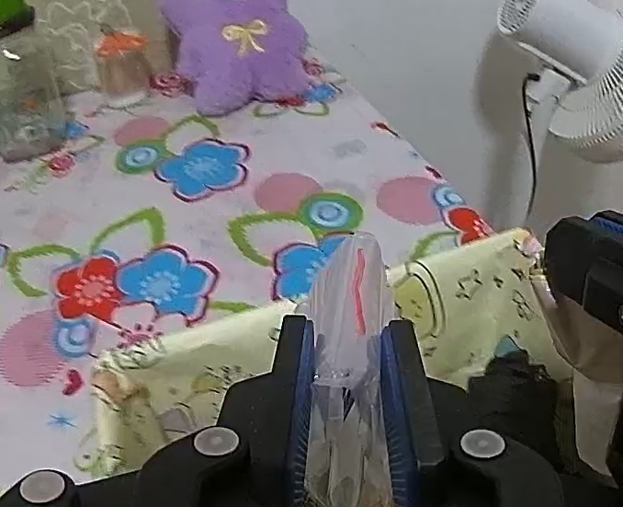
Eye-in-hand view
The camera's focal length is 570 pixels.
1. Is the gap between the camera and the spot at (247, 427) smaller than 20 cm?
yes
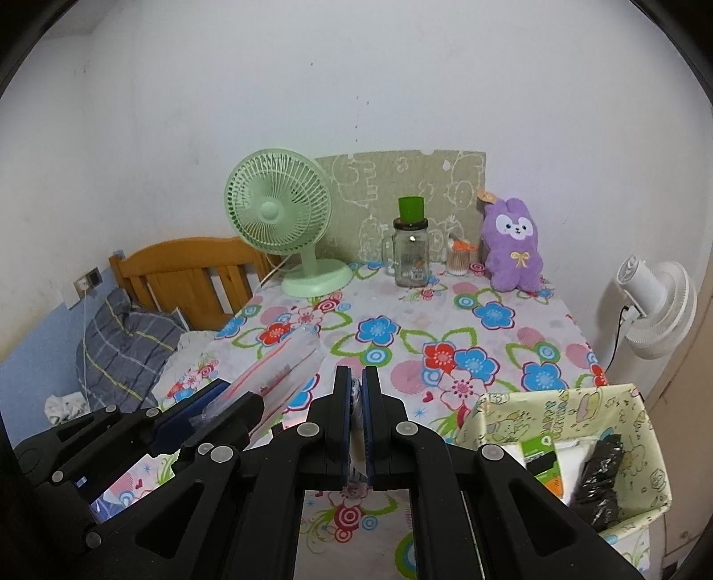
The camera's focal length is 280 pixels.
2. Is the gap between the camera and the spot at (127, 275) smaller than 200 cm?
yes
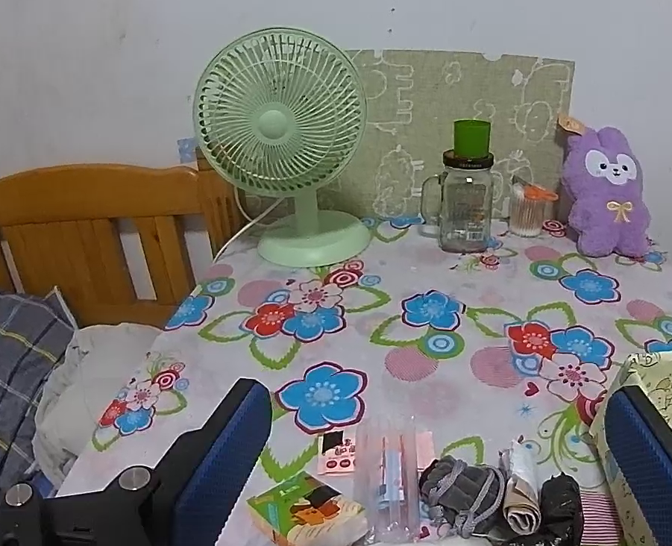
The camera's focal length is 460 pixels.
3. Is the gap between the camera and the spot at (611, 494) smaller than 20 cm?
no
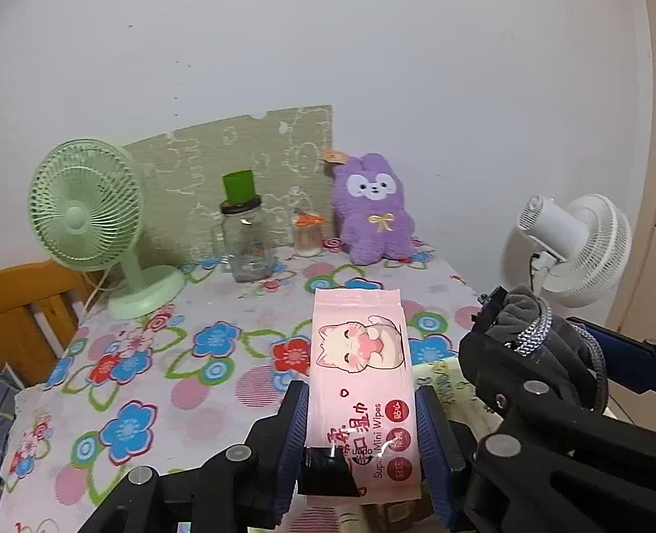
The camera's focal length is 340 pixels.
4. Is the gap between the camera and the spot at (558, 470) smaller than 2 cm?
no
